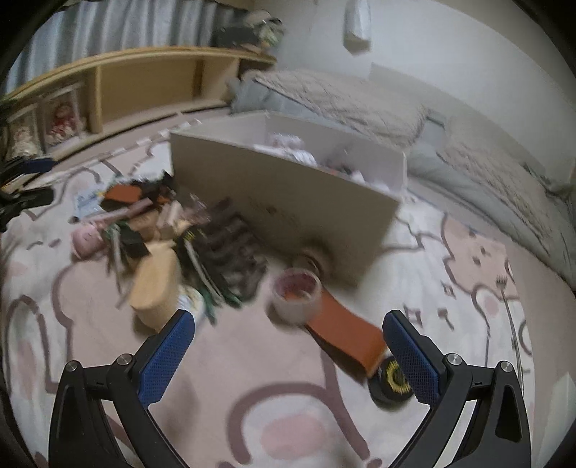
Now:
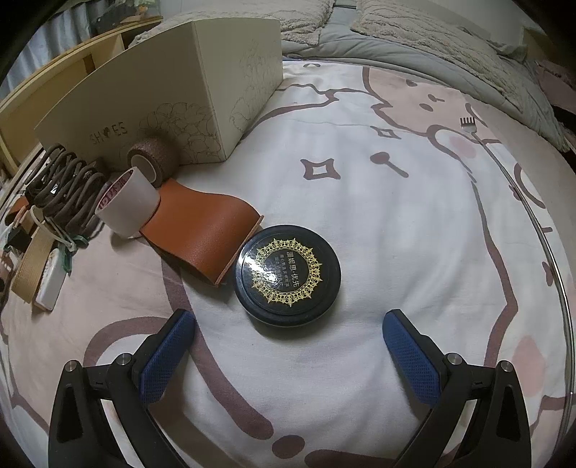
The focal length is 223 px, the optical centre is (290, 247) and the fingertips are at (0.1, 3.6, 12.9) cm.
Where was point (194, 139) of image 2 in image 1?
[347, 265]
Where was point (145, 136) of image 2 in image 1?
[311, 242]
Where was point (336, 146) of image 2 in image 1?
[422, 298]
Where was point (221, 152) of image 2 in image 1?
[359, 281]
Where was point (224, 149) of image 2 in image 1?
[362, 279]
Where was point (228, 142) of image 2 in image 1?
[364, 273]
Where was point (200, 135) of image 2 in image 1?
[354, 265]
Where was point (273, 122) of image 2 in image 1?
[387, 262]
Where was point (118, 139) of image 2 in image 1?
[281, 223]
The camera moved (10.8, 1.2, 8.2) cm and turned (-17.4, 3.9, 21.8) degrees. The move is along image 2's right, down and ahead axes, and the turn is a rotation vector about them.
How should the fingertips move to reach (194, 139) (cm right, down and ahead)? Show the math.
In image 1: (347, 265)
Lens distortion: too large to triangulate
Depth by eye ≈ 14.3 cm
Right of the camera ≈ -7.3 cm
Down from the camera ≈ -8.2 cm
From the fingertips = (right, down, depth) - fingertips = (-7.3, -8.2, 14.3) - (0.1, 3.6, 12.9) = (-7.4, -11.8, 1.4) cm
Between the fingers? no
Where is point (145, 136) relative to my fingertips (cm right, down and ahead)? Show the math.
In image 1: (311, 242)
Lens distortion: too large to triangulate
Depth by eye ≈ 13.9 cm
Right of the camera ≈ -12.0 cm
Down from the camera ≈ -9.2 cm
From the fingertips = (right, down, depth) - fingertips = (-12.0, -9.2, 13.9) - (0.1, 3.6, 12.9) = (-12.1, -12.8, 1.0) cm
Between the fingers? no
